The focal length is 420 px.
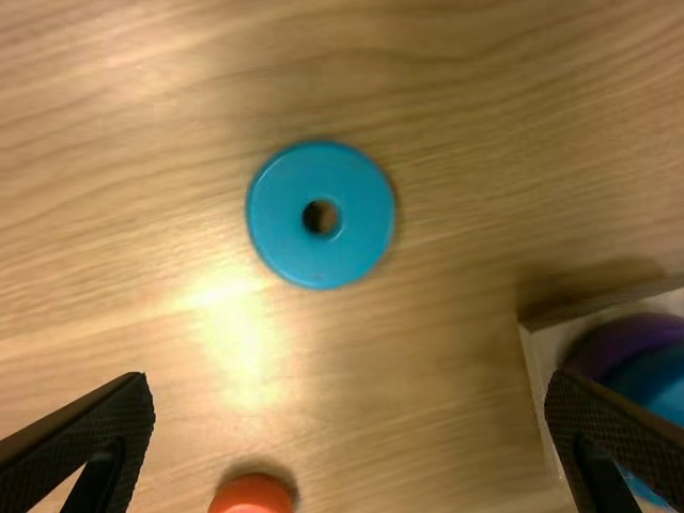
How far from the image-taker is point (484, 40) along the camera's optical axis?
0.175m

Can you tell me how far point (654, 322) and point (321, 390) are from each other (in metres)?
0.150

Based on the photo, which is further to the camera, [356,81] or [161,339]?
[161,339]

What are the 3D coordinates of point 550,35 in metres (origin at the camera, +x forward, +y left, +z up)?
(0.176, -0.087, 0.093)

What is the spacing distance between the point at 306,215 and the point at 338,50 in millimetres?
70

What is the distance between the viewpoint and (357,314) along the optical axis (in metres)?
0.200

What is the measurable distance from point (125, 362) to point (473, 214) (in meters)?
0.179

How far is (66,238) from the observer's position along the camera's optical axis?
184 mm

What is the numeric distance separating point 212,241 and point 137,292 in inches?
1.70

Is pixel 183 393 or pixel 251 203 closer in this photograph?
pixel 251 203

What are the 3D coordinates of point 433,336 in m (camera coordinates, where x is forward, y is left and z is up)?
(0.204, -0.043, -0.040)

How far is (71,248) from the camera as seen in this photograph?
185mm

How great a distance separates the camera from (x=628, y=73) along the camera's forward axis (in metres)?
0.181

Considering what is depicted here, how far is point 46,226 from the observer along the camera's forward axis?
7.19 inches

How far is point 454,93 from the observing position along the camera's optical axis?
17.9 centimetres

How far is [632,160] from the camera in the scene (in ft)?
0.623

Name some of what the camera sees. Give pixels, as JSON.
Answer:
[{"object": "light blue ring", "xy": [283, 241]}]

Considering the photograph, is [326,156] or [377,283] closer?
[326,156]
